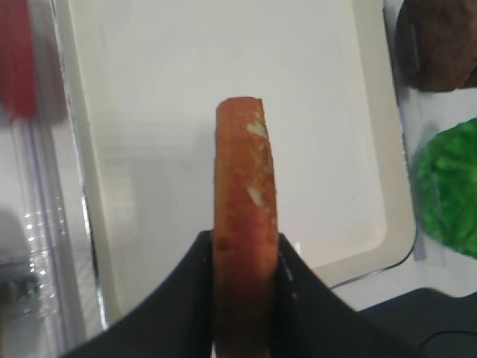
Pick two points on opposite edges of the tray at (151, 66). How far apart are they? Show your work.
Physical span ≈ 24.5 cm
Edges: (82, 160), (397, 112)
Span in the image = √((397 - 82)² + (160 - 112)²) = 319 px
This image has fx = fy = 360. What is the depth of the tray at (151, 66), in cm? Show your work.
Distance = focal length · physical span / span in the image = 360 · 24.5 / 319 = 27.6 cm
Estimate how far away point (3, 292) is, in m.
0.212
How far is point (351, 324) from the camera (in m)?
0.068
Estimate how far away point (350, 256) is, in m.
0.308
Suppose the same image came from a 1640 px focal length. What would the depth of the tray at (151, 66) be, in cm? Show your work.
Distance = focal length · physical span / span in the image = 1640 · 24.5 / 319 = 126.0 cm
